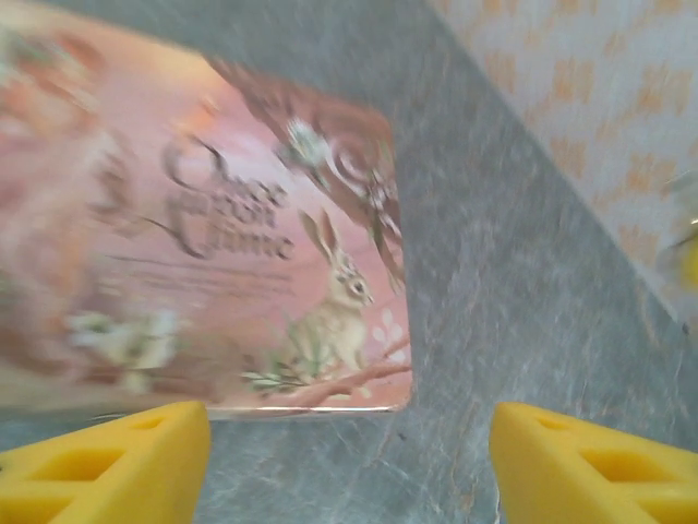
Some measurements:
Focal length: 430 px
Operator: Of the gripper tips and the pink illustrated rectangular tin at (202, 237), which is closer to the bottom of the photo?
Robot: the gripper tips
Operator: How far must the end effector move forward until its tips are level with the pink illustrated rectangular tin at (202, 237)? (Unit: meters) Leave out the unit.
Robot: 0.103
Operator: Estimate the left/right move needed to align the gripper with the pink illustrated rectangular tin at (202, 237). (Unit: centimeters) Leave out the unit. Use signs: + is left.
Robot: +6.5
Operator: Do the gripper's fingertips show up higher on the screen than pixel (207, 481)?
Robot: yes
